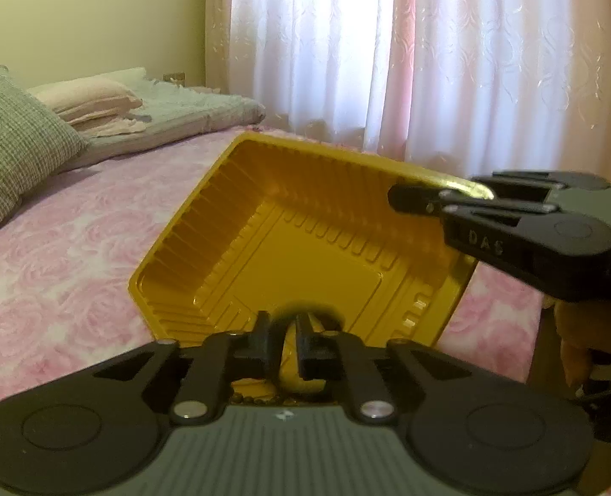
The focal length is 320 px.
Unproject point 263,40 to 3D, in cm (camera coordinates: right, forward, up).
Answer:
(-22.6, 154.3, 119.6)

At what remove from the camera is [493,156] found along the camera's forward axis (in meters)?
1.065

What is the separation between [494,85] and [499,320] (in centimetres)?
107.0

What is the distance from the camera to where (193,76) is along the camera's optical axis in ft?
6.631

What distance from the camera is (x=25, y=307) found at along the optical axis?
27.1cm

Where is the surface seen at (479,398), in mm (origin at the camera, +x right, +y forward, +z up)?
(41, 60, -35)

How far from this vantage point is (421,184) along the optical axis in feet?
0.655

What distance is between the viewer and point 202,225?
1.077 feet

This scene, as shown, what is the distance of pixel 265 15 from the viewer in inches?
57.32

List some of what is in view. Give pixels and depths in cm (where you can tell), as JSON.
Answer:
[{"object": "strand", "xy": [250, 398]}, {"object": "black band", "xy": [327, 319]}, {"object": "yellow plastic tray", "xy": [293, 236], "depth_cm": 31.6}, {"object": "bedspread", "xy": [58, 270], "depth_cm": 34.2}]

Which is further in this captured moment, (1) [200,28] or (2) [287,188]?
(1) [200,28]

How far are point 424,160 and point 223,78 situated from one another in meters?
1.455

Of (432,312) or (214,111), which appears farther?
(214,111)

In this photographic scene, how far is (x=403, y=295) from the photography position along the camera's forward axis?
23.1 cm

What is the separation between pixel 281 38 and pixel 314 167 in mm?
1632

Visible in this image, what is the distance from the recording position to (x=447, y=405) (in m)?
0.059

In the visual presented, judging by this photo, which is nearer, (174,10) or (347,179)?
(347,179)

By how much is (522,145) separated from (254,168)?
44.46 inches
